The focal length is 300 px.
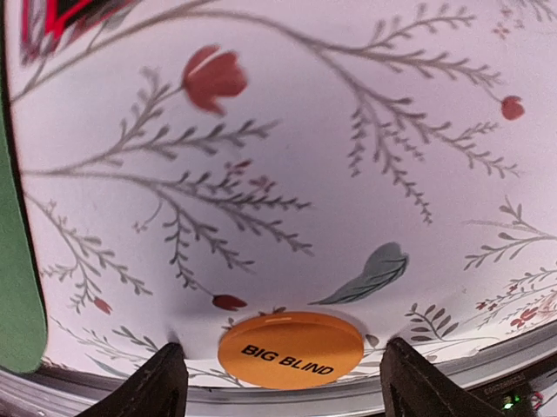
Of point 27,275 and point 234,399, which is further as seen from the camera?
point 234,399

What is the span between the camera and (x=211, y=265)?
7.0cm

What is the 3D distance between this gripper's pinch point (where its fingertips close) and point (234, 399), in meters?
0.08

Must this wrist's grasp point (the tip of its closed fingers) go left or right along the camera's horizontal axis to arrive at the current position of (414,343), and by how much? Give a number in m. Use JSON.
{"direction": "right", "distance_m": 0.048}

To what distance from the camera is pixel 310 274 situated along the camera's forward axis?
0.235 ft

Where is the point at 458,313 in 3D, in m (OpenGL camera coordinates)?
(0.061, -0.037, -0.085)

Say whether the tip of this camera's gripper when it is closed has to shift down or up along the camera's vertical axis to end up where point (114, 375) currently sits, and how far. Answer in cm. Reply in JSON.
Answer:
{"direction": "down", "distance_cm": 2.9}

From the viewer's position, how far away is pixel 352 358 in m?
0.09

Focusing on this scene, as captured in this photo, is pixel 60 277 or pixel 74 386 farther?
pixel 74 386

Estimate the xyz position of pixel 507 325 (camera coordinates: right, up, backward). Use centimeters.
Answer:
(9.8, -5.1, -9.4)

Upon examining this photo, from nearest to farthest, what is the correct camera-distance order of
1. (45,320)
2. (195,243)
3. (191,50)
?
(191,50)
(195,243)
(45,320)

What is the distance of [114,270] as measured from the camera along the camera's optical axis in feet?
0.23

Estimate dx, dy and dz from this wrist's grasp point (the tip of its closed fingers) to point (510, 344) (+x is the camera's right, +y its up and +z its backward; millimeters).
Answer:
(145, -36, -42)

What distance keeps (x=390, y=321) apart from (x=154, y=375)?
0.240 ft

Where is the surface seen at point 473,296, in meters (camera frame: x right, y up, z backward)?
(0.063, -0.030, -0.080)

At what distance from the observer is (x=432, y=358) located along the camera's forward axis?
101 mm

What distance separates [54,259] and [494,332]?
165 millimetres

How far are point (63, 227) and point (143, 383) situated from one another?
4.7 cm

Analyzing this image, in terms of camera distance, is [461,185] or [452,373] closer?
[461,185]

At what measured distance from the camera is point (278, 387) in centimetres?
10.3

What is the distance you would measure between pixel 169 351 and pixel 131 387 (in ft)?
0.07

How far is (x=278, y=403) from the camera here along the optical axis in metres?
0.14

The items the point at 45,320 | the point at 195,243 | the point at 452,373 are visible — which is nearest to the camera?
the point at 195,243

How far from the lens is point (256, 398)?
0.465ft

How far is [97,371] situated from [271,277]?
4.51 inches

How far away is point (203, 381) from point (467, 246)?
0.11 m

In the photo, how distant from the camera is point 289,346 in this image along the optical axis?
0.09 metres
